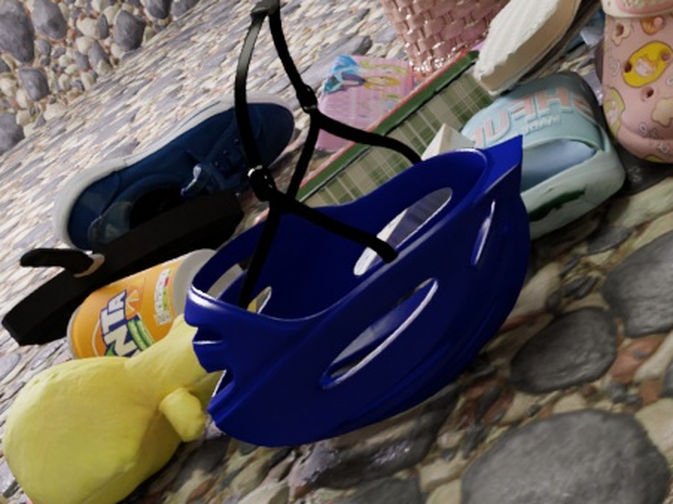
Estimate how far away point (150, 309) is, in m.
0.985
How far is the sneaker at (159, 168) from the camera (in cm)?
131.4
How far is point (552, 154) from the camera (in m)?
0.868
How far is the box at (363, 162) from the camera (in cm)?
101.2
